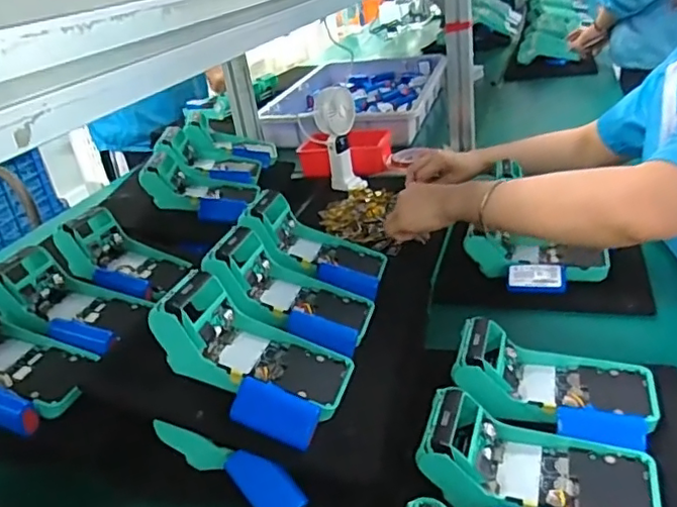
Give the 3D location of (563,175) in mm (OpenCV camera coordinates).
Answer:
(228, -79, 594)

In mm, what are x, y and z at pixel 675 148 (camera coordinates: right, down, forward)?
(332, -103, 577)

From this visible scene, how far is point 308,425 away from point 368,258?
0.28 metres

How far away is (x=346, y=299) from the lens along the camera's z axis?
0.63m

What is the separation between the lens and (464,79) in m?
1.06

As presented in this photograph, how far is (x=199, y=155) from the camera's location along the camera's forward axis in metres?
1.04

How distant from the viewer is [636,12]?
1.47 meters

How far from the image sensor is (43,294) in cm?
65.1

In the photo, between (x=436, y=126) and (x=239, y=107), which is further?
(x=436, y=126)

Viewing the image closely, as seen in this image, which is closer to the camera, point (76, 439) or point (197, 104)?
point (76, 439)

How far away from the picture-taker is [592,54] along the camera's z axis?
1.71 m

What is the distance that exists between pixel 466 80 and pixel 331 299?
61.4cm

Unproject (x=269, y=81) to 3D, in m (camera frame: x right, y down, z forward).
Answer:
(-0.196, -0.488, 1.657)

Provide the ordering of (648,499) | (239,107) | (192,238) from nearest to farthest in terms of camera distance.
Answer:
(648,499)
(192,238)
(239,107)

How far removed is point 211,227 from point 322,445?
1.500 feet

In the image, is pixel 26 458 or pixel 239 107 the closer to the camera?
pixel 26 458

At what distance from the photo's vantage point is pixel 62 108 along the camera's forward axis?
22.3 centimetres

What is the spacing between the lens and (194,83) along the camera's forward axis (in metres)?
1.68

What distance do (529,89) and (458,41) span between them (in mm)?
972

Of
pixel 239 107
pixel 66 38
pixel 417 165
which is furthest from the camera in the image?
pixel 239 107

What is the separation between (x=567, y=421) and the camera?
49.4 cm

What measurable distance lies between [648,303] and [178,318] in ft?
1.71

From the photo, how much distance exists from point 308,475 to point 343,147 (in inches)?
26.53
